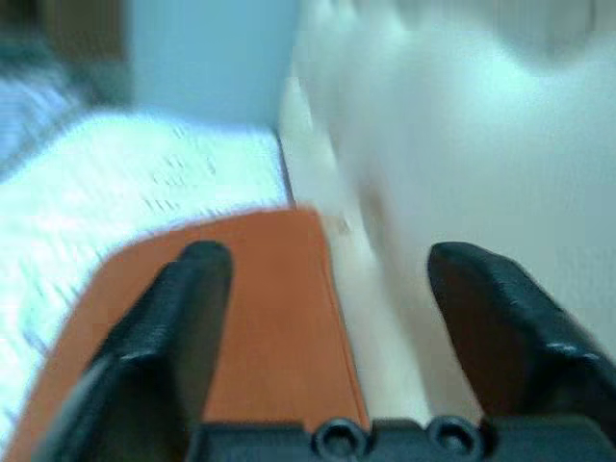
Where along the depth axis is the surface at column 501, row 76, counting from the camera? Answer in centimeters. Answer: 15.8
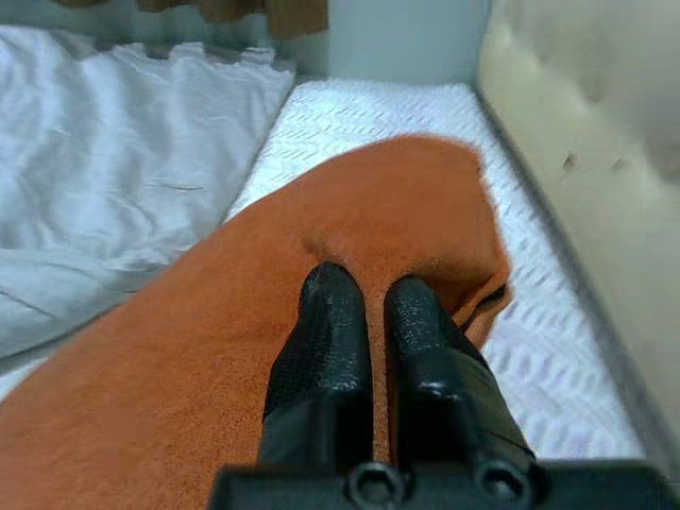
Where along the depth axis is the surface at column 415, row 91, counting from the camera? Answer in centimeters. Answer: 86.7
